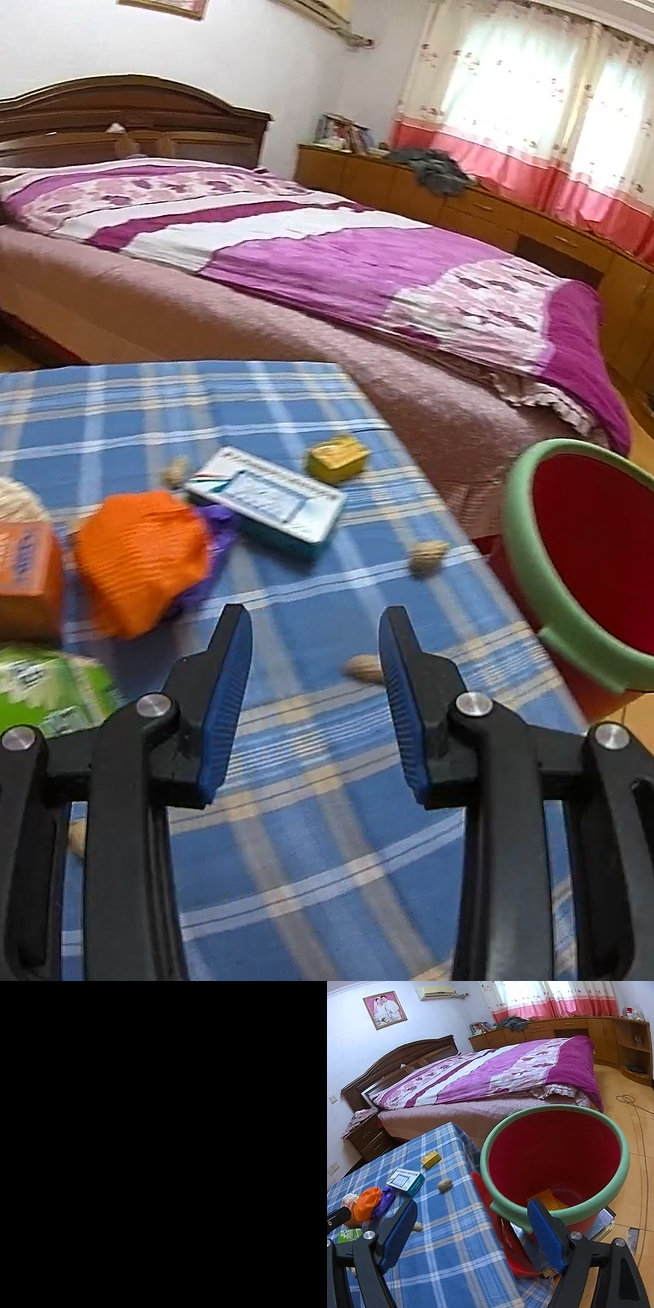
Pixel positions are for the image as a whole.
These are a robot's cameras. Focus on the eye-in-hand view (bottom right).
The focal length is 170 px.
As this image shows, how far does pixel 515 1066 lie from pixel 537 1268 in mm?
1002

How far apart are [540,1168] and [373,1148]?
69.69 inches

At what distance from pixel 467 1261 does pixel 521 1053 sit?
4.812 feet

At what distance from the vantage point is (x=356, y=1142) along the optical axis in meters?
1.366

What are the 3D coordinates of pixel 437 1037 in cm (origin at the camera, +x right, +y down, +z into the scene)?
(-84.9, -186.4, 243.5)

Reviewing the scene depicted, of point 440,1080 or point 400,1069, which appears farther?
point 400,1069

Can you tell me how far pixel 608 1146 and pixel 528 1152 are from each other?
7.24 inches

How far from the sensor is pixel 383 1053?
1.742 metres

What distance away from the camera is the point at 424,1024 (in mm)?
2163

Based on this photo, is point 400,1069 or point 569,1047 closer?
point 569,1047

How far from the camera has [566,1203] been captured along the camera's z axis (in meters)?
0.398

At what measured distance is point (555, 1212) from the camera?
0.568 feet

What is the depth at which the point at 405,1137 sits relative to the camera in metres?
1.439

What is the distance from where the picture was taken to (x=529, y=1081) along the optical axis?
0.658 metres

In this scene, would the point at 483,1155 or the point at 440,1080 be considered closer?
the point at 483,1155

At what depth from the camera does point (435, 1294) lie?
0.458 feet

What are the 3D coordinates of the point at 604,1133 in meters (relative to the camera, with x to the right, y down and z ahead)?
(0.206, -0.024, 0.259)
